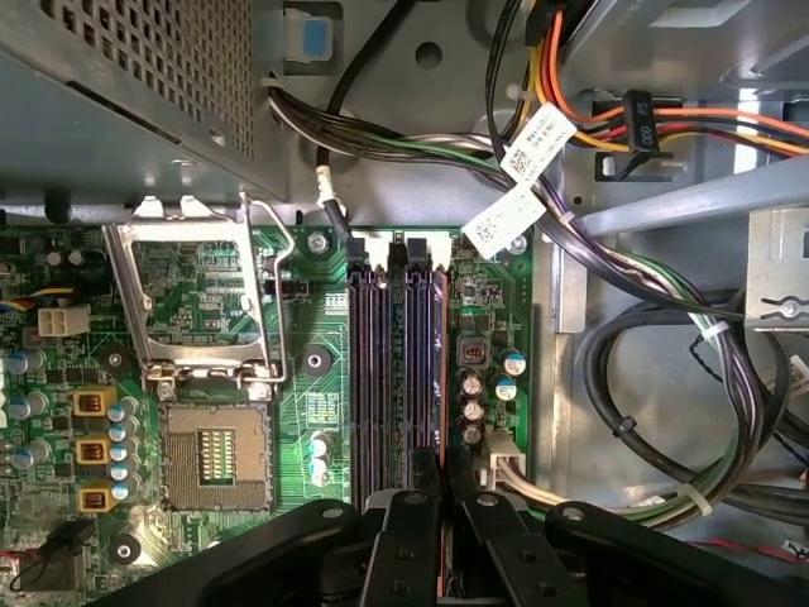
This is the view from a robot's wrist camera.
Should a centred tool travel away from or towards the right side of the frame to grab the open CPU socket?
away from
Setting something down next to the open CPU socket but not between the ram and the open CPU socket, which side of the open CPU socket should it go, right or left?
left
